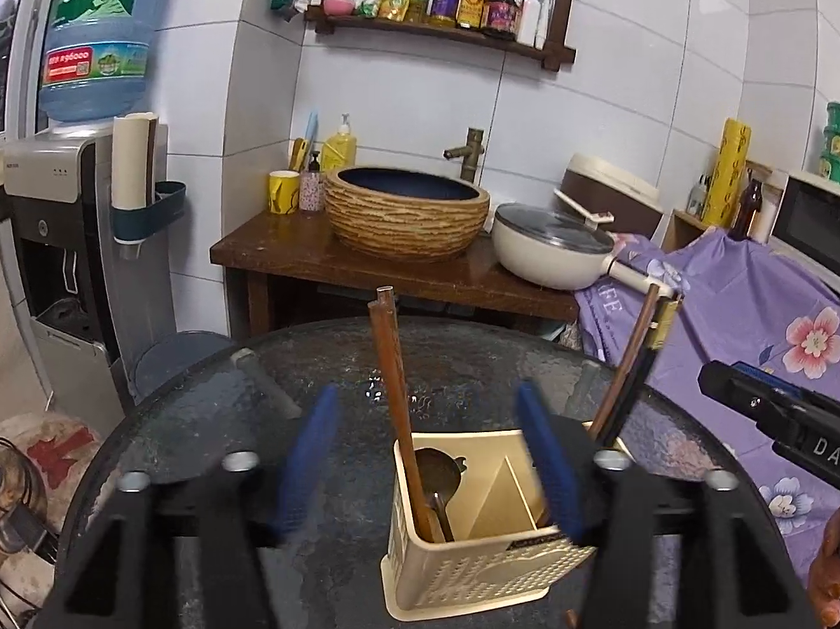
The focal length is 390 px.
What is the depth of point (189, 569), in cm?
20.2
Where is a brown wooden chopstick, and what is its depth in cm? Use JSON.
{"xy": [381, 311], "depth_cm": 17.1}
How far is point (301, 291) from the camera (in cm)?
104.7
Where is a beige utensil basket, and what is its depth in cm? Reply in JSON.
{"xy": [501, 561], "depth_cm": 16.4}
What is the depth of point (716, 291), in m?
0.806
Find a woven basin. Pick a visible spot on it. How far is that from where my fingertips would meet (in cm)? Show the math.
Where the fingertips would meet: pixel (427, 386), depth ≈ 13.1 cm
Woven basin: pixel (385, 211), depth ≈ 73.8 cm
Forward = object depth − fingertip depth = 73.8 − 13.1 = 60.7 cm
Right of the fingertips ≈ -8.3 cm
Down from the fingertips ≈ -17.5 cm
Total distance = √(forward² + right² + down²) = √(60.7² + (-8.3)² + (-17.5)²) = 63.7 cm
